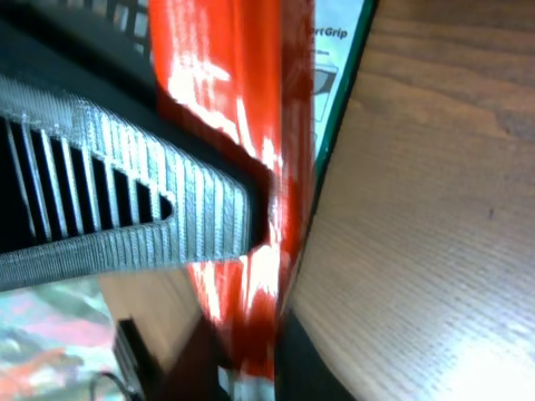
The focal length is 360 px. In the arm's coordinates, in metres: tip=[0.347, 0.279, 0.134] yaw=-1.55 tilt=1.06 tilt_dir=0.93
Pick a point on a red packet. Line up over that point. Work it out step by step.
Red packet: pixel (230, 45)
Going straight down, the gripper lands at: (481, 294)
Offset right in the image ≈ 0.033 m (measured in the arm's xy plane; from this camera angle, the point appears left of the landing spot)
Offset up in the image ≈ 0.055 m
Image right, in the arm's axes = (cos(yaw), sin(yaw)) = (cos(-1.55), sin(-1.55)) = (0.021, -1.000)
Image up, in the arm's axes = (-sin(yaw), cos(yaw)) = (1.000, 0.021)
Move = offset right × image right + offset up × image up = 0.033 × (0.021, -1.000) + 0.055 × (1.000, 0.021) = (0.056, -0.032) m
Goal = tip + move = (0.347, 0.279) + (0.056, -0.032) = (0.403, 0.247) m
Distance to move = √(0.056² + (-0.032)²) = 0.064 m
Lined up before the move (within 0.02 m)? 0.064 ≥ 0.02, so no
